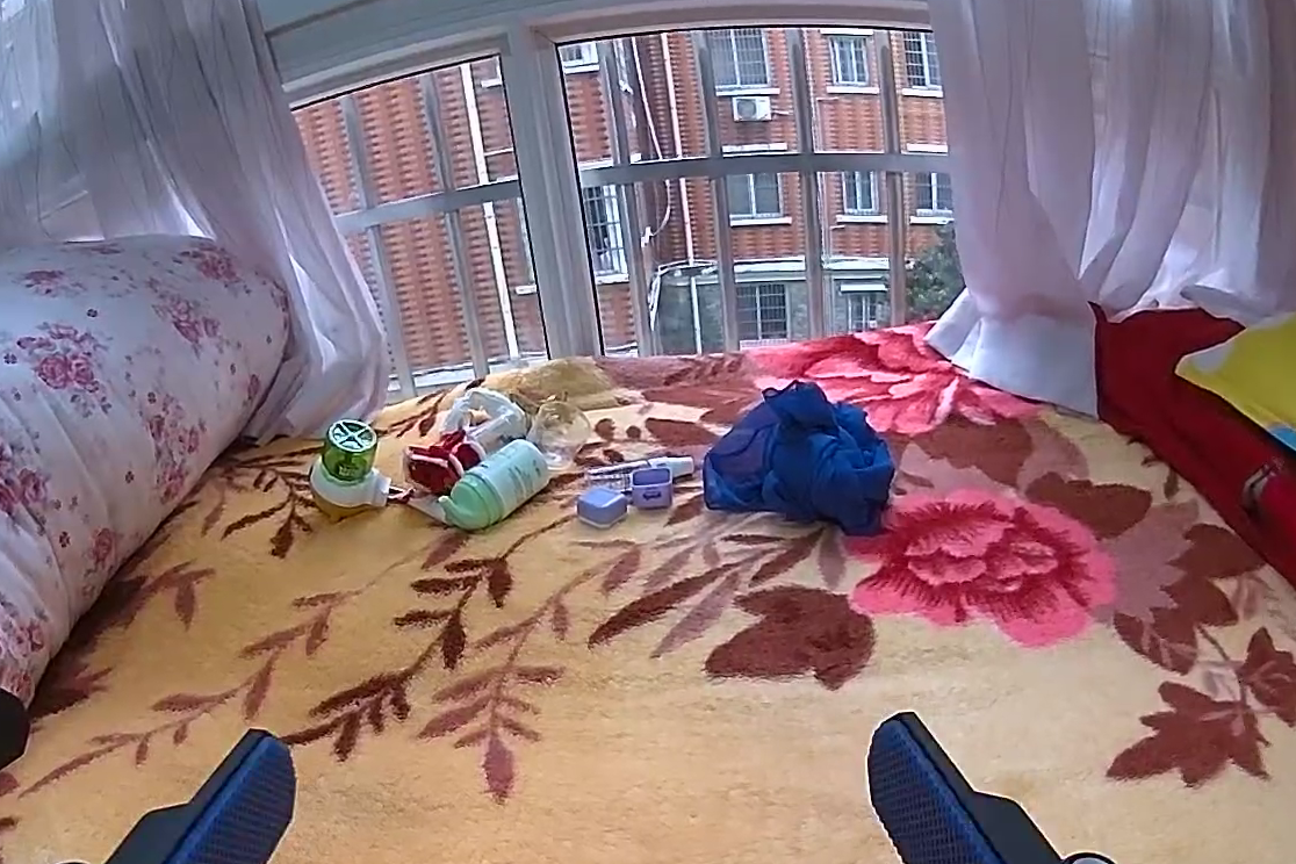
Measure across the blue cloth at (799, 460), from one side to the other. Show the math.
True size: about 10.1 cm
Opposite edges: (789, 518), (813, 384)
Size in pixels = sqrt((813 - 789)^2 + (518 - 384)^2) = 136 px
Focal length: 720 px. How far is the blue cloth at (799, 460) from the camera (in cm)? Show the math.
Depth = focal length * true size / size in pixels = 720 * 10.1 / 136 = 53.5 cm
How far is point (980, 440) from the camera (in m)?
0.565
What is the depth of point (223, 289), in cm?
68.2
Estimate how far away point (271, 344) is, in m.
0.751
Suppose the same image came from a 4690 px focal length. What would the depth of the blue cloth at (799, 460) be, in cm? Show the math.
Depth = focal length * true size / size in pixels = 4690 * 10.1 / 136 = 348.3 cm
